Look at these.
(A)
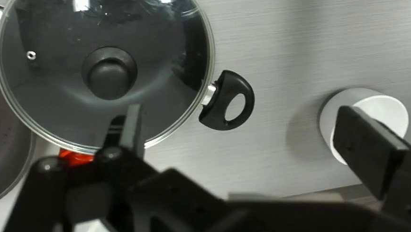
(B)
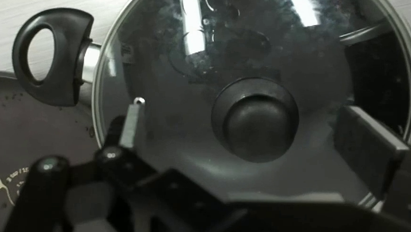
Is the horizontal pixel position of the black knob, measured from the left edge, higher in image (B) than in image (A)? Yes
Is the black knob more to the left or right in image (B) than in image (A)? Right
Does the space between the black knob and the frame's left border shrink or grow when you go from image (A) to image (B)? Grow
